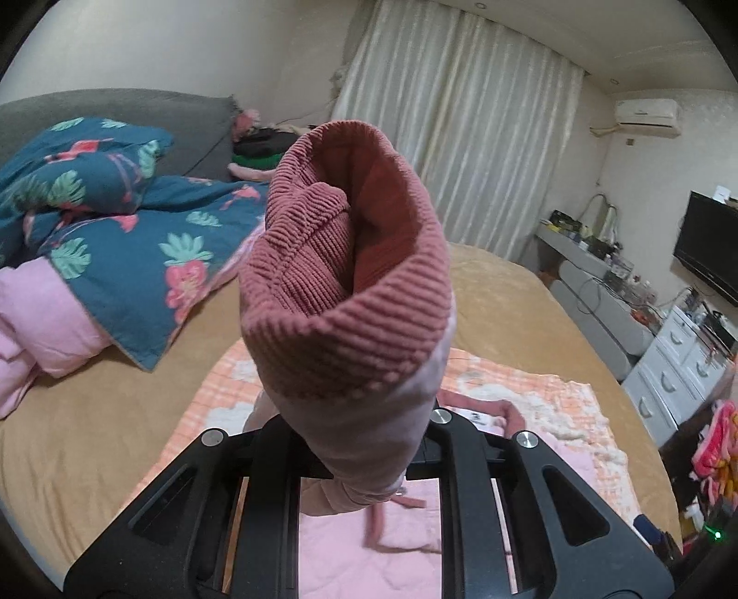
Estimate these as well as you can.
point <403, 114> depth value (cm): 217.3
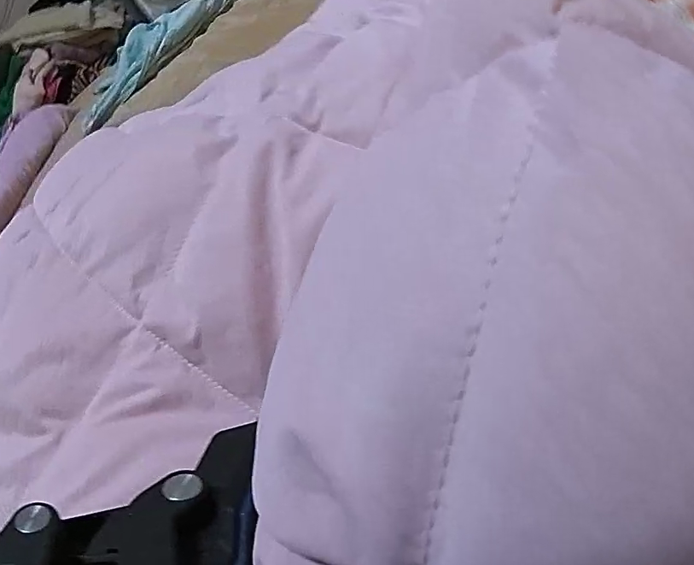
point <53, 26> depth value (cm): 176.6
